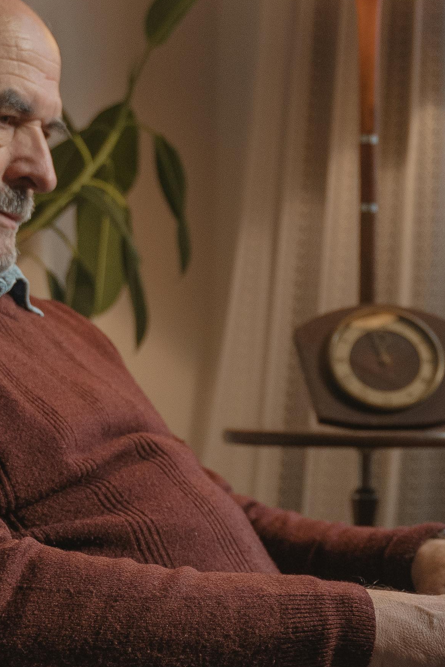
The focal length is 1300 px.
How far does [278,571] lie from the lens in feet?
4.52

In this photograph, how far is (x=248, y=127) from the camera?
2.61 meters

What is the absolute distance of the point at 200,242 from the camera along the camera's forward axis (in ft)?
8.61

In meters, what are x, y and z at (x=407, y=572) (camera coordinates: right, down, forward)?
(0.19, 0.25, 1.33)

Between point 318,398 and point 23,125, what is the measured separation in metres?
0.64

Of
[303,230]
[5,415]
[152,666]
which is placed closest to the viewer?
[152,666]

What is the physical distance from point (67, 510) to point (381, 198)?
1.27 meters

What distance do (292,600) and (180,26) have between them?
6.01 ft

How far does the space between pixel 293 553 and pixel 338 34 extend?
1.19m

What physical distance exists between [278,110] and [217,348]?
0.52 meters

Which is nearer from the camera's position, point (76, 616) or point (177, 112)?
point (76, 616)

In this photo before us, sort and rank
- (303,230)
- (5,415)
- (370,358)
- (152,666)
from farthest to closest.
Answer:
(303,230) → (370,358) → (5,415) → (152,666)

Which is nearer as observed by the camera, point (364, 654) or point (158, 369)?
point (364, 654)

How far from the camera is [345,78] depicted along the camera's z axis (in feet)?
7.48

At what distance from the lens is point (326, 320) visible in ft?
5.97

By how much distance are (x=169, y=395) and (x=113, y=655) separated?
64.2 inches

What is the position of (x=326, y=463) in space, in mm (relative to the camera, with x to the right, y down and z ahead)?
(184, 228, 2268)

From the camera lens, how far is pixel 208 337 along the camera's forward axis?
2622mm

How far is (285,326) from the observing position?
91.5 inches

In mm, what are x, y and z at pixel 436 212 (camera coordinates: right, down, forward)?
(364, -205, 2186)

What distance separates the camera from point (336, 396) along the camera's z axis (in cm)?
176

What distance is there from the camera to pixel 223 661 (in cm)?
90

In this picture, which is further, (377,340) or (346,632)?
(377,340)
